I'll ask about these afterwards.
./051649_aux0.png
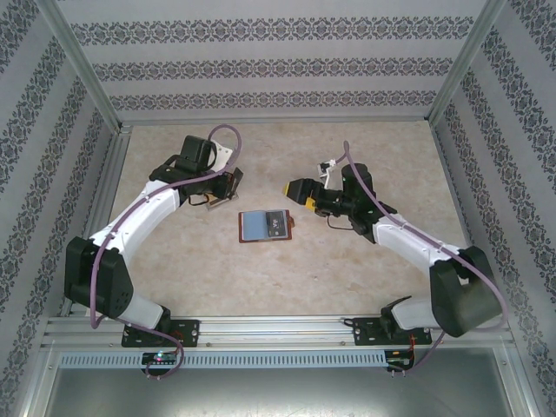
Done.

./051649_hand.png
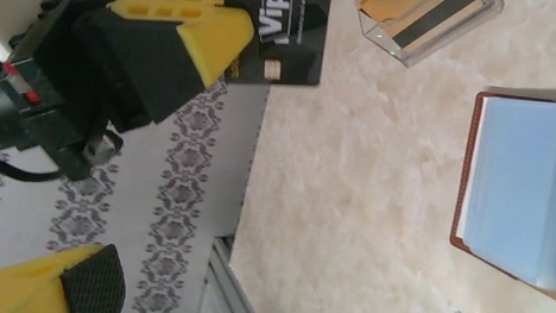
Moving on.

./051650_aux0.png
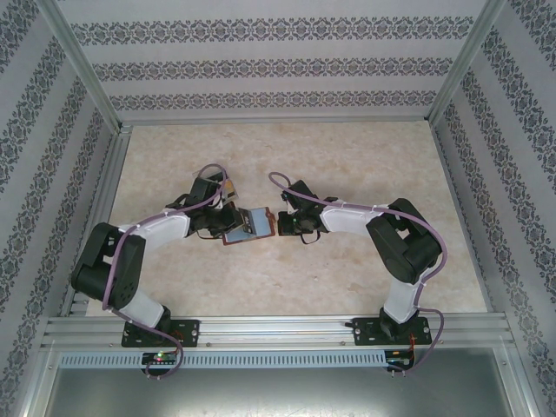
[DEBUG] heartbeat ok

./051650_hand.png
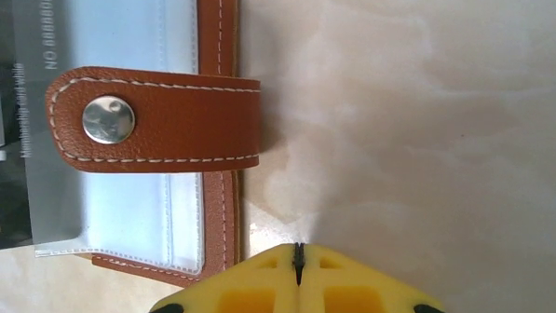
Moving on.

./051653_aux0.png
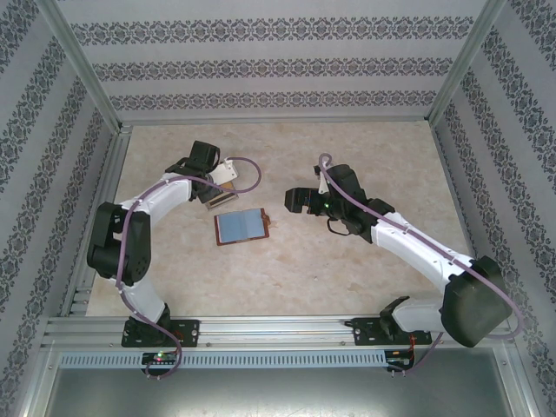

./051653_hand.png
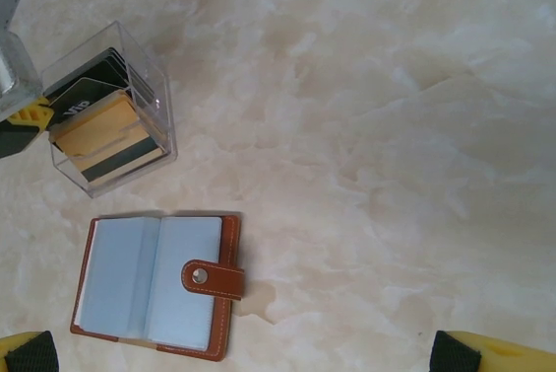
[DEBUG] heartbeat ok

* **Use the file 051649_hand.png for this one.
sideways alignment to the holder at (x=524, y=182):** Right: 0.099 m.
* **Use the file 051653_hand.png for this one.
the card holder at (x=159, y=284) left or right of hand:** Left.
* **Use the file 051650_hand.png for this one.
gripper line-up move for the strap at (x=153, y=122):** Left: 0.030 m / up: 0.040 m.
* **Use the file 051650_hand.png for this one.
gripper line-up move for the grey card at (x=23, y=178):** Left: 0.088 m / up: 0.007 m.
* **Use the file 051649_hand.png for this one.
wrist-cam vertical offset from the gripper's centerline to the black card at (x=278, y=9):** Up: 0.007 m.
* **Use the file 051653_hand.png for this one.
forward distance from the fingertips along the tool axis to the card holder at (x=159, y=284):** 0.173 m.
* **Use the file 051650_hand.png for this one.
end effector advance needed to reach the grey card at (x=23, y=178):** 0.028 m.
